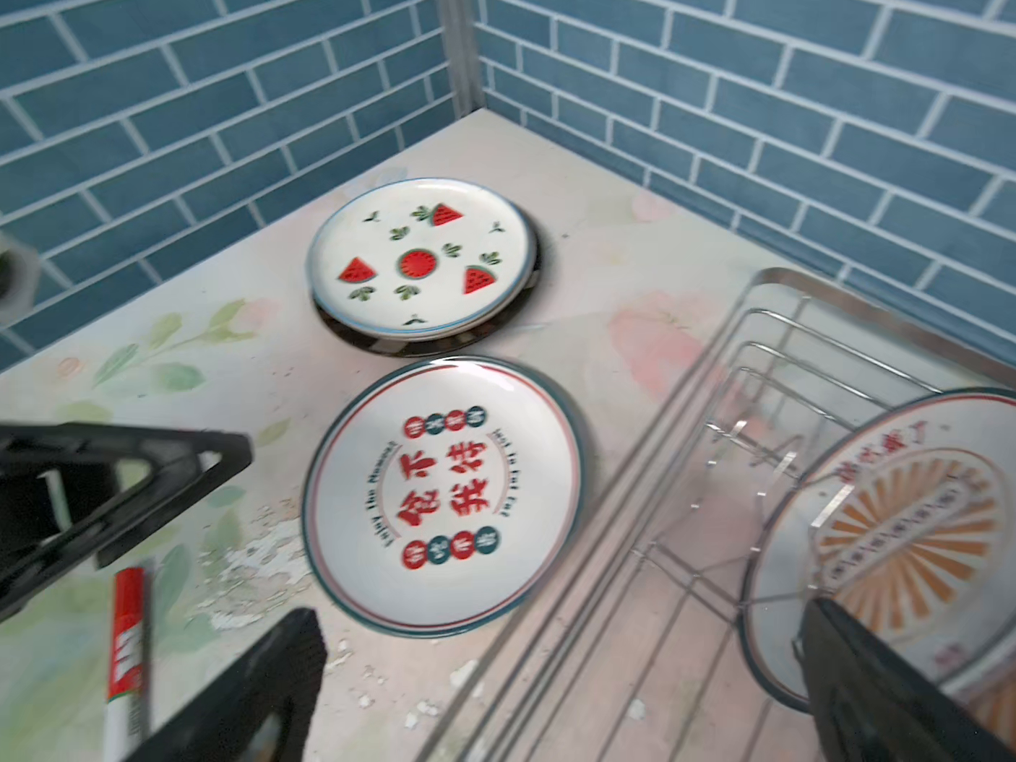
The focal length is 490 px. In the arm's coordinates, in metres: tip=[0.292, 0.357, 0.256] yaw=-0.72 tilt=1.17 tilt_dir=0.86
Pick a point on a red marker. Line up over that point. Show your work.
Red marker: pixel (125, 730)
Going straight down, the gripper lands at: (558, 737)
Gap right in the picture ≈ -0.248 m
Gap up in the picture ≈ 0.005 m
Picture right, in the arm's axes = (cos(yaw), sin(yaw)) = (cos(-0.72), sin(-0.72)) = (0.752, -0.659)
Picture up, in the arm's axes = (-sin(yaw), cos(yaw)) = (0.659, 0.752)
Move = gap right · picture right + gap up · picture up = -0.248 · (0.752, -0.659) + 0.005 · (0.659, 0.752) = (-0.183, 0.167) m
New position = tip + move = (0.292, 0.357) + (-0.183, 0.167) = (0.109, 0.524) m
Length of the move = √((-0.183)² + 0.167²) = 0.248 m
Lined up already (within 0.02 m)? 0.248 ≥ 0.02, so no
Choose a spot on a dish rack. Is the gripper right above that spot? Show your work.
Dish rack: pixel (611, 673)
Going straight down, the gripper lands at: (558, 737)
Gap right in the picture ≈ 0.033 m
Gap up in the picture ≈ 0.029 m
Picture right, in the arm's axes = (cos(yaw), sin(yaw)) = (cos(-0.72), sin(-0.72)) = (0.752, -0.659)
Picture up, in the arm's axes = (-sin(yaw), cos(yaw)) = (0.659, 0.752)
Move = gap right · picture right + gap up · picture up = 0.033 · (0.752, -0.659) + 0.029 · (0.659, 0.752) = (0.044, 0.000) m
New position = tip + move = (0.292, 0.357) + (0.044, 0.000) = (0.336, 0.357) m
Length of the move = √(0.044² + 0.000²) = 0.044 m
Lined up (within 0.02 m)? 0.044 ≥ 0.02, so no
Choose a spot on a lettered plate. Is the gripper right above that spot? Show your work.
Lettered plate: pixel (934, 519)
Going straight down, the gripper lands at: (558, 737)
Gap right in the picture ≈ 0.170 m
Gap up in the picture ≈ 0.063 m
Picture right, in the arm's axes = (cos(yaw), sin(yaw)) = (cos(-0.72), sin(-0.72)) = (0.752, -0.659)
Picture up, in the arm's axes = (-sin(yaw), cos(yaw)) = (0.659, 0.752)
Move = gap right · picture right + gap up · picture up = 0.170 · (0.752, -0.659) + 0.063 · (0.659, 0.752) = (0.169, -0.065) m
New position = tip + move = (0.292, 0.357) + (0.169, -0.065) = (0.461, 0.292) m
Length of the move = √(0.169² + (-0.065)²) = 0.181 m
Lined up (within 0.02 m)? 0.181 ≥ 0.02, so no
